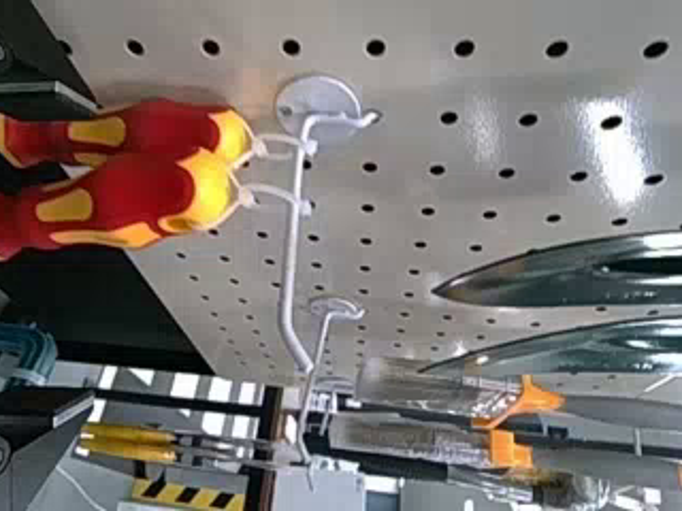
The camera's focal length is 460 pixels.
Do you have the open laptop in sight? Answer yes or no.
no

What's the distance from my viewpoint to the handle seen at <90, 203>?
about 14 centimeters

